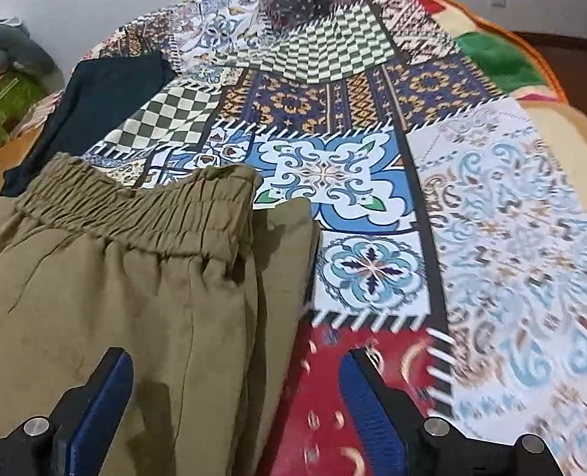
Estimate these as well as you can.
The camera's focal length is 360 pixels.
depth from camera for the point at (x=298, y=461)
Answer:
5.0 in.
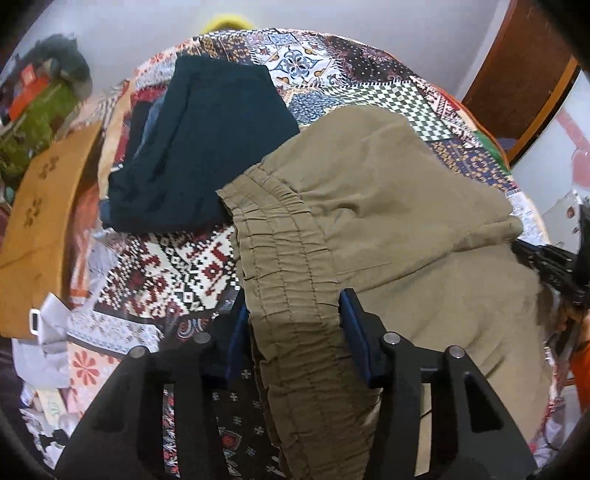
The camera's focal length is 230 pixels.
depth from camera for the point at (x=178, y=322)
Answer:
6.8 in.
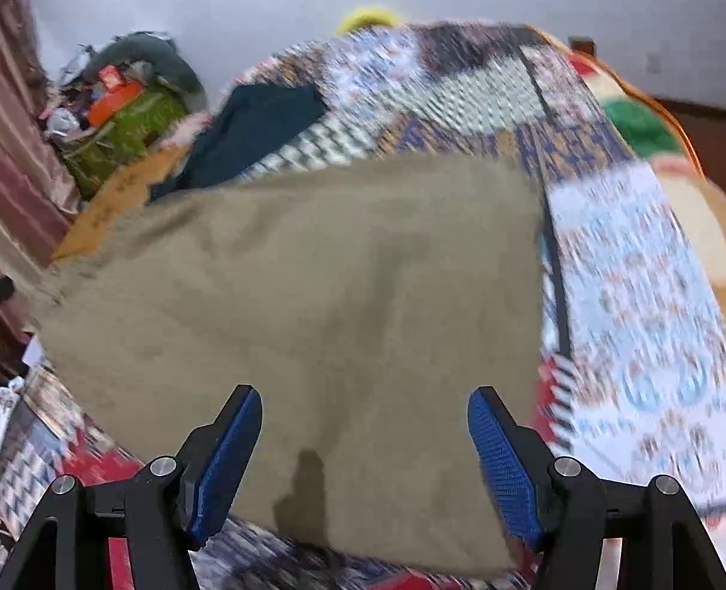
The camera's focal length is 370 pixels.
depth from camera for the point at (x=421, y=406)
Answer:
6.7 in.
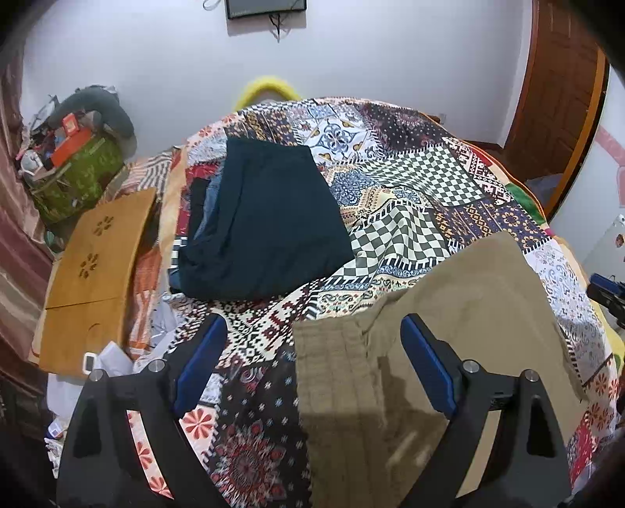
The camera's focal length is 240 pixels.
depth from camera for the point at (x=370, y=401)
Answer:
5.3 in.
